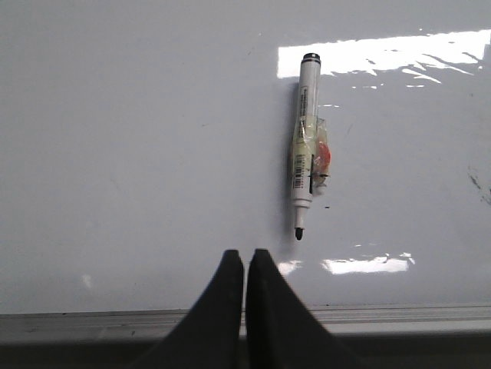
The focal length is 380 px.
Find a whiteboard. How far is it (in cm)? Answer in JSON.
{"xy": [147, 111], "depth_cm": 29.3}
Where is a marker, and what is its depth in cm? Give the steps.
Location: (304, 149)
Edge pixels: (300, 239), (308, 54)
Apparent span = √((308 - 300)² + (239 - 54)²) = 185 px
Actual span ≈ 13.6 cm
Distance = focal length · actual span / apparent span = 380 · 13.6 / 185 = 27.9 cm
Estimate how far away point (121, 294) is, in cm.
25.5
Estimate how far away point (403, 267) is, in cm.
26.4
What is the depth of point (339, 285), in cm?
26.0
